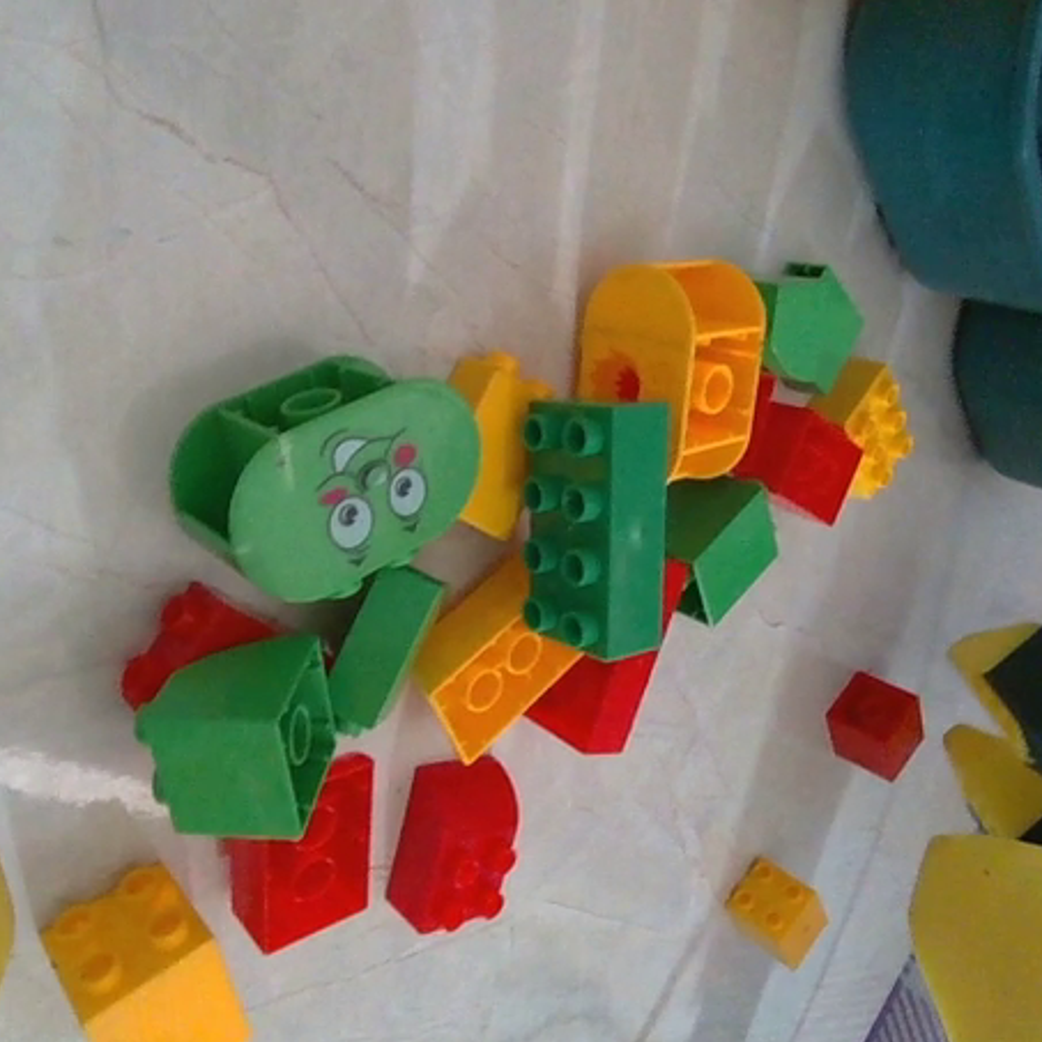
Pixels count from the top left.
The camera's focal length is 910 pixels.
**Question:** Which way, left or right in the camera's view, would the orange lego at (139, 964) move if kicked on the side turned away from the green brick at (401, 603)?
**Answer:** right

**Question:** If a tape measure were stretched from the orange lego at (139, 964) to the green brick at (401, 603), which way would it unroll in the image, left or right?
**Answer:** right

